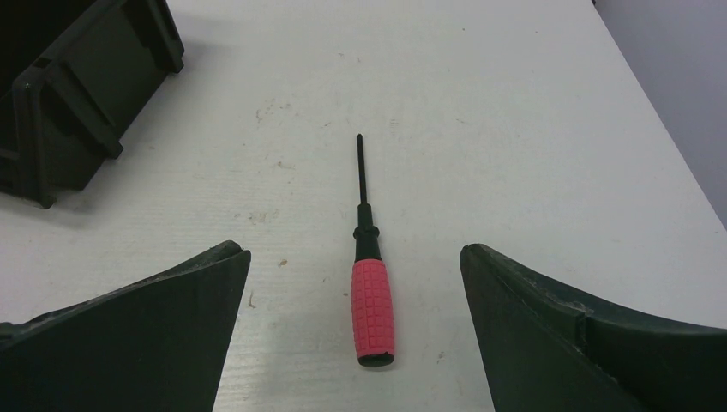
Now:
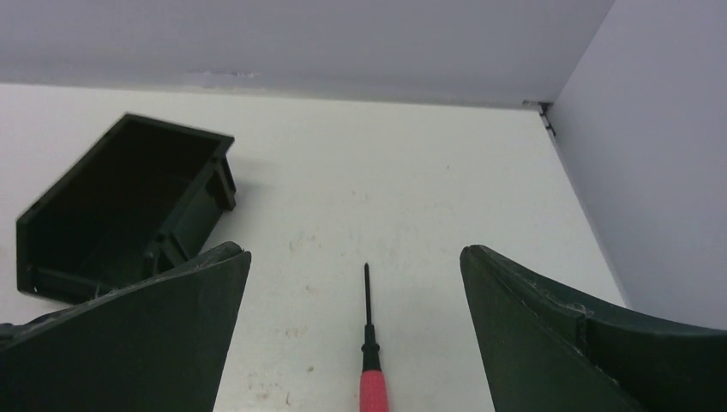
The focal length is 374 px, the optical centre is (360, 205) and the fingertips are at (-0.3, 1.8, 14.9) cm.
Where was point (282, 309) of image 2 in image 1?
[245, 189]
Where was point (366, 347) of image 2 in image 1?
[360, 230]
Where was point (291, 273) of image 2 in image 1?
[258, 146]
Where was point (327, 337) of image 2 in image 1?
[307, 222]
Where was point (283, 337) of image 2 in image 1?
[245, 223]
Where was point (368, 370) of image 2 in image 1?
[363, 259]
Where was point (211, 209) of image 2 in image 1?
[145, 62]
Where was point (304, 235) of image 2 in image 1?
[276, 103]
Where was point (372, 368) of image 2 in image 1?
[369, 257]
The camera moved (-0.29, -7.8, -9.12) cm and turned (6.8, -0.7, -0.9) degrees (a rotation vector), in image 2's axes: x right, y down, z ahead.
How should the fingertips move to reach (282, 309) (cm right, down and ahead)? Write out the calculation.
In image 1: (245, 189)
Lens distortion: small
With the camera's turn undone = (245, 189) rotated by (-6.8, 0.7, 0.9) degrees = (250, 232)
Parallax in y = 232 − 309 = -77 px
Pixels from centre = 232 − 205 = 27 px
Depth = (focal length × move down − pixels from centre × move ahead) ÷ parallax = (374 × (-7.8) − 27 × (-9.12)) ÷ (-77) = (-2917.2 − (-246.24)) ÷ (-77) = -2670.96 ÷ (-77) = 34.7 cm
Right of the camera = (x − centre x) × depth ÷ focal length = (282 − 360) × 34.7 ÷ 374 = -7.2 cm
Down from the camera = (y − centre y) × depth ÷ focal length = (309 − 205) × 34.7 ÷ 374 = 9.6 cm
From the fingertips = (right, down, depth) − fingertips = (-7.2, 9.6, 34.7) − (-0.3, 1.8, 14.9) = (-6.9, 7.8, 19.8) cm
If I closed now, would that point be between the fingertips? no
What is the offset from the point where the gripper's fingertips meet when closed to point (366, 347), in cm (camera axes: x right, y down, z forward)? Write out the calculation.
In image 1: (360, 230)
Lens distortion: small
With the camera's turn undone = (360, 230) rotated by (-6.8, 0.7, 0.9) degrees = (364, 275)
Parallax in y = 275 − 347 = -72 px
Pixels from centre = 275 − 205 = 70 px
Depth = (focal length × move down − pixels from centre × move ahead) ÷ parallax = (374 × (-7.8) − 70 × (-9.12)) ÷ (-72) = (-2917.2 − (-638.4)) ÷ (-72) = -2278.8 ÷ (-72) = 31.7 cm
Right of the camera = (x − centre x) × depth ÷ focal length = (366 − 360) × 31.7 ÷ 374 = 0.5 cm
Down from the camera = (y − centre y) × depth ÷ focal length = (347 − 205) × 31.7 ÷ 374 = 12.0 cm
From the fingertips = (right, down, depth) − fingertips = (0.5, 12.0, 31.7) − (-0.3, 1.8, 14.9) = (0.8, 10.2, 16.8) cm
If I closed now, would that point be between the fingertips? no
